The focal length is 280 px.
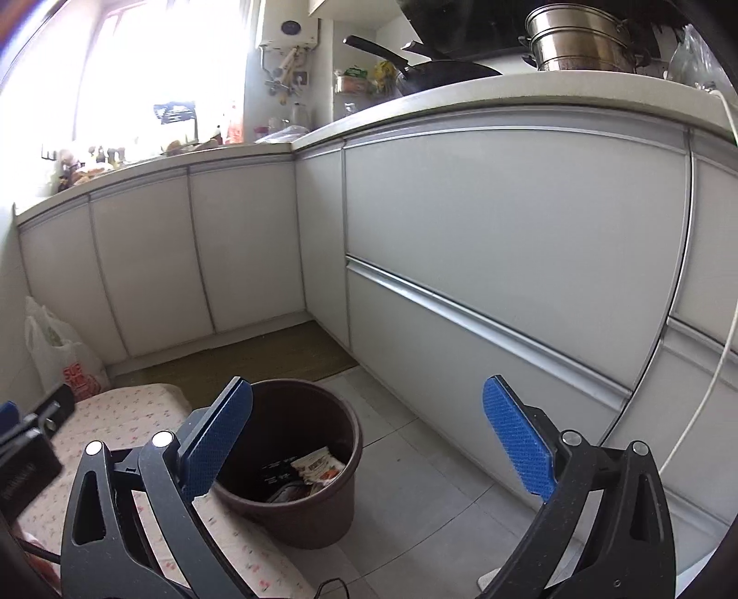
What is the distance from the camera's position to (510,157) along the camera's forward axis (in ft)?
1.024

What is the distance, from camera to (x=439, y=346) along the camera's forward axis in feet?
1.749

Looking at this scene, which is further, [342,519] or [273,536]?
[342,519]

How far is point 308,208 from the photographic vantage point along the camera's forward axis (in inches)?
36.28

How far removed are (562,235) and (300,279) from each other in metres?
0.996

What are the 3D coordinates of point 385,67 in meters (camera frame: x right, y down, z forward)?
(0.080, -1.146, 1.042)

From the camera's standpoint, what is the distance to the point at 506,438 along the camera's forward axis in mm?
83

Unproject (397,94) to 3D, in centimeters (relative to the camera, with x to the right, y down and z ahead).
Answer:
(13.6, -101.0, 111.8)

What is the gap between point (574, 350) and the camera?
0.298 meters

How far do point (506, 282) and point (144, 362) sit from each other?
1230 millimetres

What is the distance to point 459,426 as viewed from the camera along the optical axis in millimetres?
532

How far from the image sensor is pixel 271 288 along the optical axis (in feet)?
3.534

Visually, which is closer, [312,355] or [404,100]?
[404,100]

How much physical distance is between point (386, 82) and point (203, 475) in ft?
4.994

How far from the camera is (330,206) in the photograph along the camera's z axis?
2.570 feet

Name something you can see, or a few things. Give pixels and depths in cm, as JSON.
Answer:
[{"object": "brown bin", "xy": [295, 466], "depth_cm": 45.0}]

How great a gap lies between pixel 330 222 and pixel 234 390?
0.766m

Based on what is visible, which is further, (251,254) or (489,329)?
(251,254)
